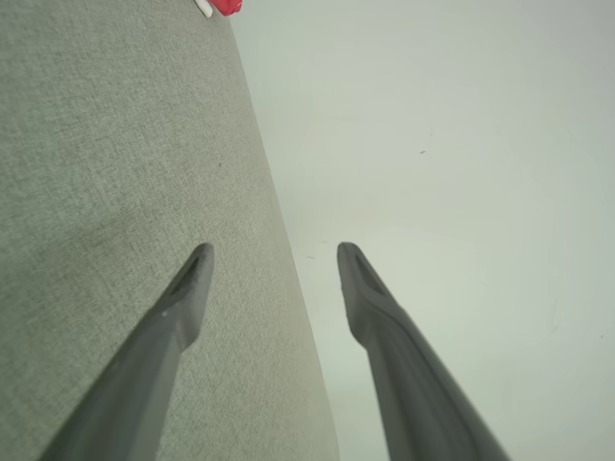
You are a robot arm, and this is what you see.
Query: Pixel column 91, row 86 is how far from the camera?
Result: 11.4 centimeters
Query: Can you estimate how far pixel column 473, row 380 is from pixel column 91, row 86?
Result: 91.7 centimeters
Query: which one is more distant pixel column 282, row 286 or pixel column 173, row 246
Result: pixel column 282, row 286
Query: Which is the far one, pixel column 473, row 380 or pixel column 104, row 436?
Result: pixel column 473, row 380
